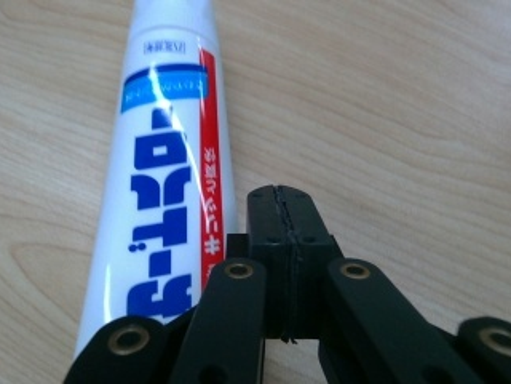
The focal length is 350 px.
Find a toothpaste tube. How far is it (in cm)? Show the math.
Position in the image: (168, 200)
Endpoints: (109, 171), (233, 192)
Apparent span = √((233 − 109)² + (192 − 171)²) = 126 px
Real span ≈ 4.3 cm
Distance from the camera = focal length × real span / apparent span = 350 × 4.3 / 126 = 11.9 cm
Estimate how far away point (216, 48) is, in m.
0.138
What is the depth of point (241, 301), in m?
0.063
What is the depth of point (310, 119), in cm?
16.2
